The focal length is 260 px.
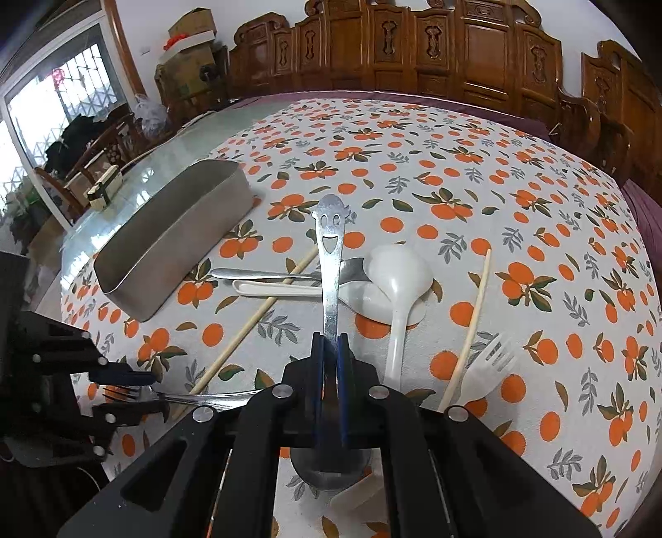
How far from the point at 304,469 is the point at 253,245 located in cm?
20.7

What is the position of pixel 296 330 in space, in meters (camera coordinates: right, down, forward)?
(-0.024, 0.037, 0.184)

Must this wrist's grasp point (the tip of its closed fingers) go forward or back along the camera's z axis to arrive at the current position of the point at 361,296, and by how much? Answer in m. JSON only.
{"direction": "forward", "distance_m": 0.045}

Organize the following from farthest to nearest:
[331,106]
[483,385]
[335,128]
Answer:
[331,106] > [335,128] > [483,385]

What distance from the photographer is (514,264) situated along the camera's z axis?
0.183 meters

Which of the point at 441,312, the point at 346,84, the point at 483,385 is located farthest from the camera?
the point at 346,84

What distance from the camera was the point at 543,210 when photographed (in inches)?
8.43

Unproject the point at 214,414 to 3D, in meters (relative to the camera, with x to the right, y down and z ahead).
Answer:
(-0.036, 0.042, 0.066)

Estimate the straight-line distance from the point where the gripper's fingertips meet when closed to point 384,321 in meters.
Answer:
0.055

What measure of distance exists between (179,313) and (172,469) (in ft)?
0.642

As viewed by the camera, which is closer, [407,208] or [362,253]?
[362,253]

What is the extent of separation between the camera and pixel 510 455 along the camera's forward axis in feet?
0.143

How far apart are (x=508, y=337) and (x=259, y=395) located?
0.555ft

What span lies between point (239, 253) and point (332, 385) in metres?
0.182

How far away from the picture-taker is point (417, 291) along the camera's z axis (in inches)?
6.61

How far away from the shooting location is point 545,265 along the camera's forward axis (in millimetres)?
175

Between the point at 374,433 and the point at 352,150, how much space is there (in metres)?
0.364

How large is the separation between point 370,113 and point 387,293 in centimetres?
44.9

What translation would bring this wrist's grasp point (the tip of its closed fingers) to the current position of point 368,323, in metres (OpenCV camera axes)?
(0.026, -0.005, 0.049)

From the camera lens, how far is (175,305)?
0.721ft

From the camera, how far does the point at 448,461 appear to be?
0.053 m

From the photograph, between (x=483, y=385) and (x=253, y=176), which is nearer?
(x=483, y=385)

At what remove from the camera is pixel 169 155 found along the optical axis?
58.4 cm

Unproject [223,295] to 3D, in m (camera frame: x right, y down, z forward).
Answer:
(-0.096, 0.015, 0.216)

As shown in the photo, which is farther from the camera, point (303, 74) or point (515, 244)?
point (303, 74)

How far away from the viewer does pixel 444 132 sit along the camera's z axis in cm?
35.2

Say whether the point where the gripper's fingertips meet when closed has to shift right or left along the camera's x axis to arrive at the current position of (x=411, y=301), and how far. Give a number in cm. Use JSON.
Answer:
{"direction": "right", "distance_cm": 5.4}
